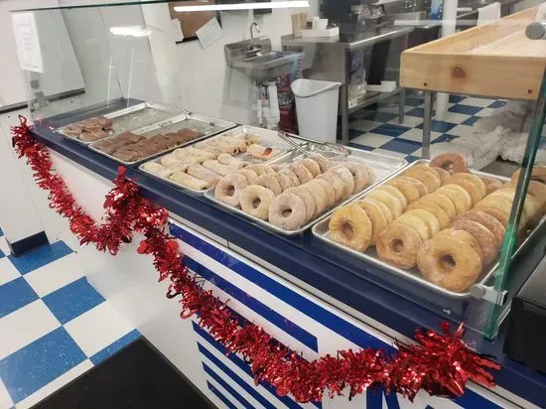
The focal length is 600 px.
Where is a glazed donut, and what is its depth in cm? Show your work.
Position in the image: (450, 263)
Edge pixels: (419, 251), (478, 275)
Size in pixels = √((478 - 419)² + (275 - 251)²) = 64 px
True size ≈ 9.9 cm
Depth = focal length · true size / size in pixels = 600 · 9.9 / 64 = 92.8 cm
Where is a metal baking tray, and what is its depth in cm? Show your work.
Position in the image: (414, 271)
Edge pixels: (313, 233), (515, 253)
Size in pixels = √((515 - 313)² + (253 - 233)²) = 203 px
True size ≈ 34.4 cm
Depth = focal length · true size / size in pixels = 600 · 34.4 / 203 = 101.7 cm
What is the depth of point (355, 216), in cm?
103.2
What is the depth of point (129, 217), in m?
1.429
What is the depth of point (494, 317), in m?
0.864
